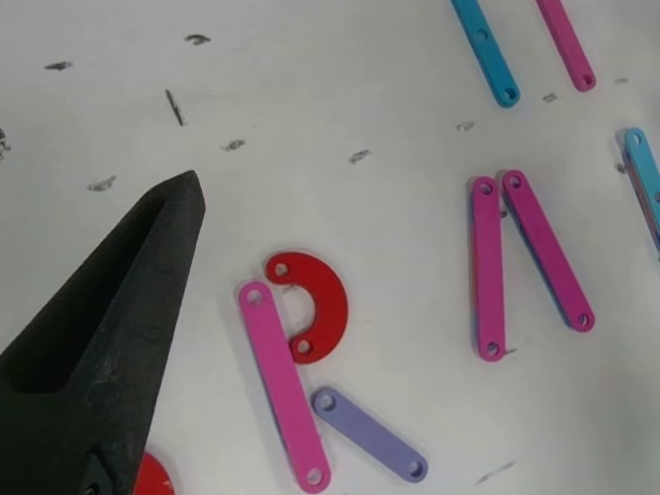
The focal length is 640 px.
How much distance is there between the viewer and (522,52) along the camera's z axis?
19.52 inches

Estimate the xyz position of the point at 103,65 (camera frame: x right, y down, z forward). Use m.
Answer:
(-0.140, -0.114, 0.413)

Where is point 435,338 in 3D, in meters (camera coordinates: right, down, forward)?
(0.073, 0.061, 0.435)

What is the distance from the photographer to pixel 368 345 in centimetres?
42.3

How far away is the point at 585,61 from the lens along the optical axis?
50.2 centimetres

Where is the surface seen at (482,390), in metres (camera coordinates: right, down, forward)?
(0.106, 0.098, 0.437)

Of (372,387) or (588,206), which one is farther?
(588,206)

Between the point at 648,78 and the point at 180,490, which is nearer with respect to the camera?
the point at 180,490

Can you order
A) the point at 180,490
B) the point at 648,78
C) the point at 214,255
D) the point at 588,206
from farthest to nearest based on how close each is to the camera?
the point at 648,78, the point at 588,206, the point at 214,255, the point at 180,490

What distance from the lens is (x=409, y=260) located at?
44.0 centimetres

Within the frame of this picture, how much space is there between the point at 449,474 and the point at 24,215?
30.4cm

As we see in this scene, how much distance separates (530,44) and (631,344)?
25.0 centimetres

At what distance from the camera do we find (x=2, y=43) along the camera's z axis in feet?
1.314

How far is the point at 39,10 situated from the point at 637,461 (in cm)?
51.0

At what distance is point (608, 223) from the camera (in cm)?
48.7

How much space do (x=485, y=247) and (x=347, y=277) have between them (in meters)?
0.100

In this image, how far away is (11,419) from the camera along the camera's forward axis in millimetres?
77

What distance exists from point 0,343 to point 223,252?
12.9 cm

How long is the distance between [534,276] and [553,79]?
0.541 ft

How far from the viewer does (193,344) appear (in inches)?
15.61

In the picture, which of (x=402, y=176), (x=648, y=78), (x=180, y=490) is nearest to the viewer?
(x=180, y=490)

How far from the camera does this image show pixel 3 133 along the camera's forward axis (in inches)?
15.40
